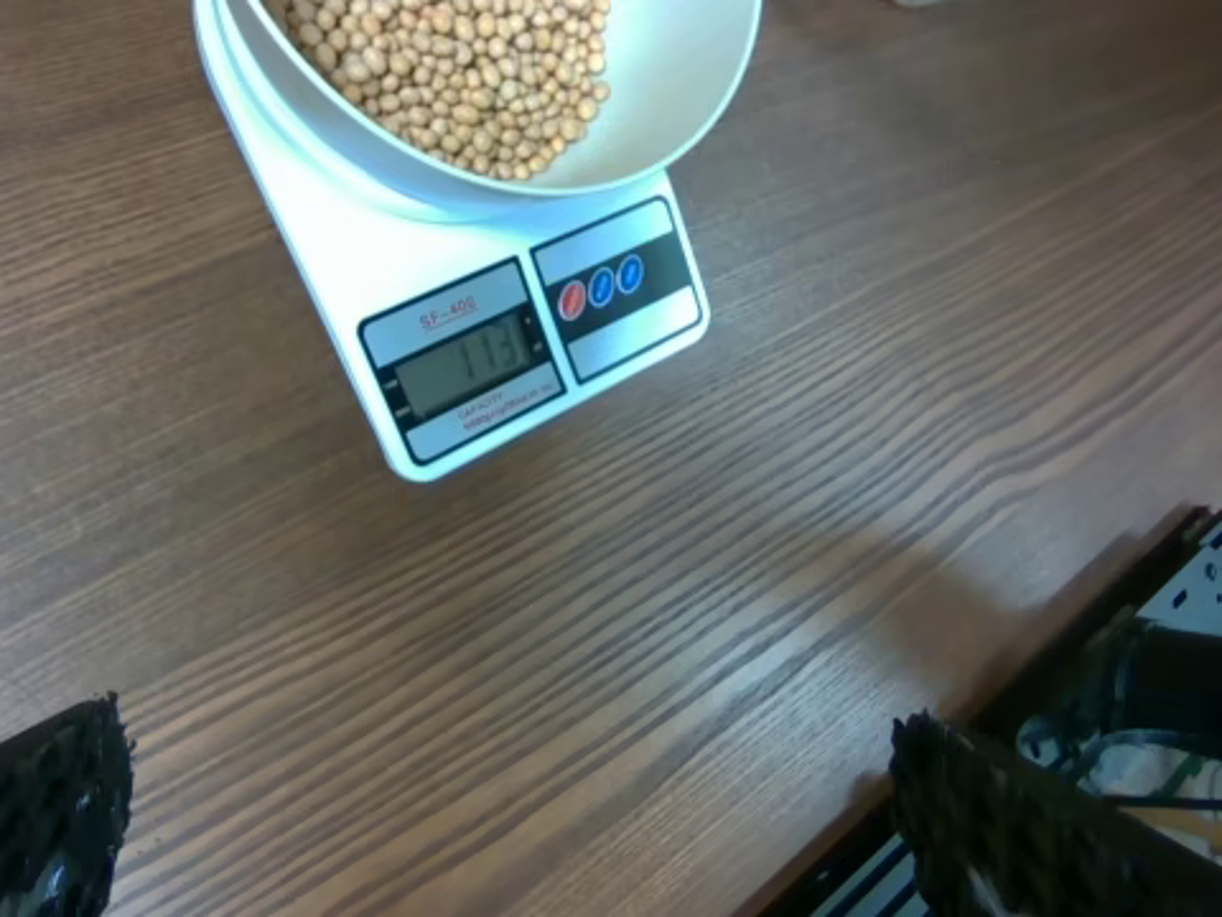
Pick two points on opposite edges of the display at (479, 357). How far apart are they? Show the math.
Physical size ~ 5.0 cm
Edges: (404, 396), (523, 336)
Apparent size = sqrt((523 - 404)**2 + (396 - 336)**2) = 133 px
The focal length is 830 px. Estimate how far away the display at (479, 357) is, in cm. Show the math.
Distance = focal length * physical size / apparent size = 830 * 5.0 / 133 = 31.2 cm
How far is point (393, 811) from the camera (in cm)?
30.3
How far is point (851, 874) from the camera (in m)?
0.384
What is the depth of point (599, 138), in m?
0.281
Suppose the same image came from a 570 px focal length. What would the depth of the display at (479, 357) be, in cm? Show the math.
Distance = focal length * physical size / apparent size = 570 * 5.0 / 133 = 21.4 cm
